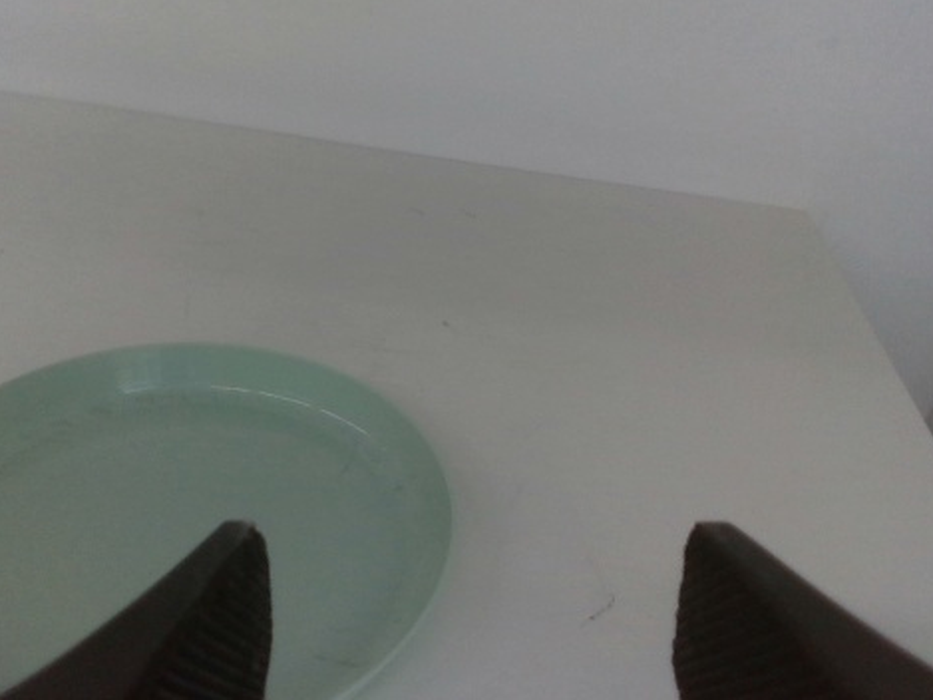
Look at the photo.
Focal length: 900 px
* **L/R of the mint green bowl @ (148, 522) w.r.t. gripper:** Left
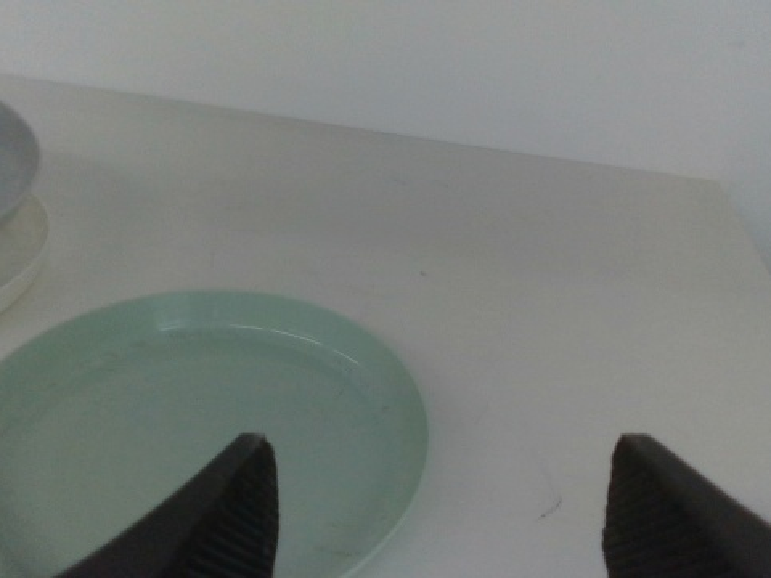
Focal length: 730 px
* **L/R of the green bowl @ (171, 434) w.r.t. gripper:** Left
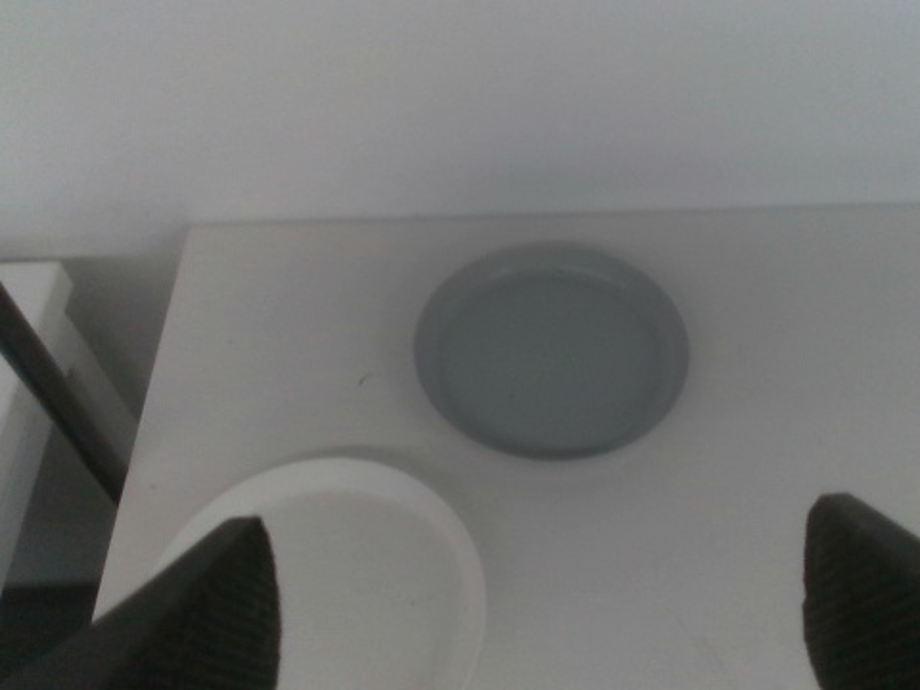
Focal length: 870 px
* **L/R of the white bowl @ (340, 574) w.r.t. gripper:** Left
